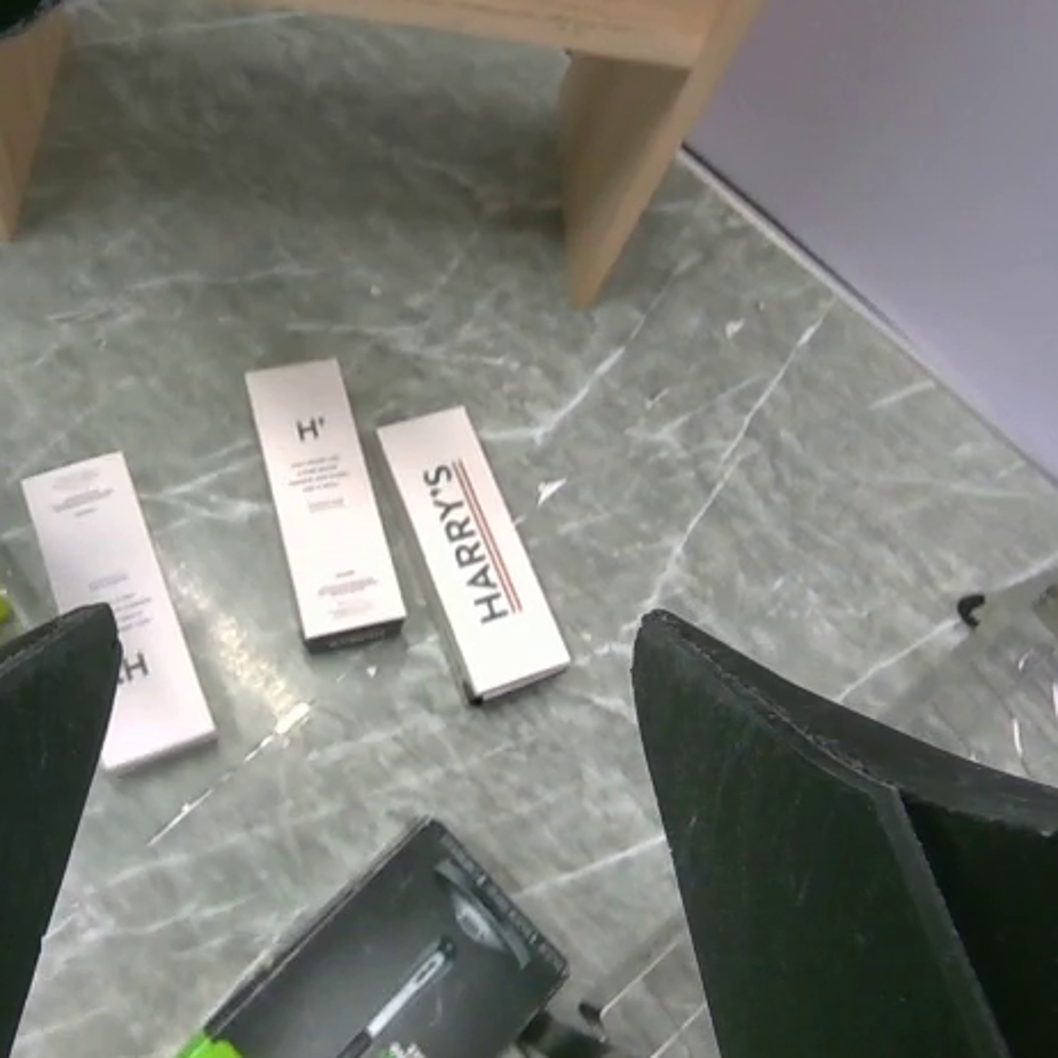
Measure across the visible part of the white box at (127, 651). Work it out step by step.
Actual span ≈ 16.4 cm
Opposite edges: (66, 468), (162, 755)
Apparent span = √((162 - 66)² + (755 - 468)²) = 303 px
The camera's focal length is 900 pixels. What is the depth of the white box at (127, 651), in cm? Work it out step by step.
Distance = focal length × actual span / apparent span = 900 × 16.4 / 303 = 48.7 cm
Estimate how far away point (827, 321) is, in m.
0.652
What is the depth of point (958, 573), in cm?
58.8
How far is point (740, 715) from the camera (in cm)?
10.0
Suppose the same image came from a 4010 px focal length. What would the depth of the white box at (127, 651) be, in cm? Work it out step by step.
Distance = focal length × actual span / apparent span = 4010 × 16.4 / 303 = 217.0 cm
